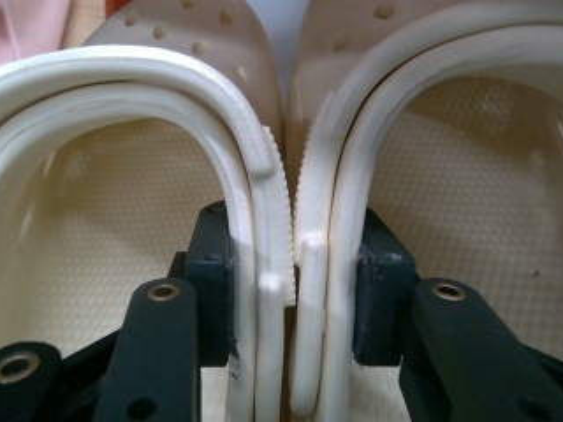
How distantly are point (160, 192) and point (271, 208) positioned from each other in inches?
3.68

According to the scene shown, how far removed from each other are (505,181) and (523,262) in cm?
2.8

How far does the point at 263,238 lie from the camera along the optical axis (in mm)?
83

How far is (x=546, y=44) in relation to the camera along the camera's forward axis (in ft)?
0.26

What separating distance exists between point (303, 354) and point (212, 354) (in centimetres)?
2.0

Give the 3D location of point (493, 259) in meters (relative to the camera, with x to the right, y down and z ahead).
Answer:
(0.071, 0.016, 0.134)

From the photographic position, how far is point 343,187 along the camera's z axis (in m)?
0.08

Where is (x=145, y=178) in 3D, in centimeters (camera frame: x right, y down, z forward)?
(-5.9, -1.4, 16.2)

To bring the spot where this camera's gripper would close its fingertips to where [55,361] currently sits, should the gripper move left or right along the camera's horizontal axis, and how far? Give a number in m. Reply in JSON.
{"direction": "left", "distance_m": 0.034}

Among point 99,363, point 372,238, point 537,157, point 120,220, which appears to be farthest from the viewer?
point 120,220

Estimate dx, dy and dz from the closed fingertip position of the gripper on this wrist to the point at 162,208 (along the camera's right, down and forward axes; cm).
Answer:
(-5.2, -1.0, 5.0)

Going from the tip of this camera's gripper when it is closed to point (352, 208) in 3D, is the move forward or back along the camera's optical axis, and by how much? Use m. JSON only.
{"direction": "back", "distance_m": 0.031}

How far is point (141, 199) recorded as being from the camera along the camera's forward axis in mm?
161

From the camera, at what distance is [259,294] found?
0.08 meters

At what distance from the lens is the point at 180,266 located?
0.08 metres

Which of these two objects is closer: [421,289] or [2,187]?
[421,289]

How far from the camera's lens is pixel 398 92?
80 mm

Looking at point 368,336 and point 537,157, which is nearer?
point 368,336

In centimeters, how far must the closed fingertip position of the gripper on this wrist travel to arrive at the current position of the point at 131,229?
8.0

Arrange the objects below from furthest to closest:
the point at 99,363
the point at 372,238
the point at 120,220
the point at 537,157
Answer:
the point at 120,220 → the point at 537,157 → the point at 372,238 → the point at 99,363

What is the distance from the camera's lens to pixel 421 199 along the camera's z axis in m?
0.14

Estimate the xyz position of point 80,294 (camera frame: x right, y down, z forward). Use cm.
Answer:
(-8.0, 3.3, 14.5)

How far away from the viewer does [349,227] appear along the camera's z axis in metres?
0.08

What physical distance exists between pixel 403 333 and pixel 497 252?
75mm

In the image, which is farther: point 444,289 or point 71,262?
point 71,262

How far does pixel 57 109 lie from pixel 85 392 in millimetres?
62
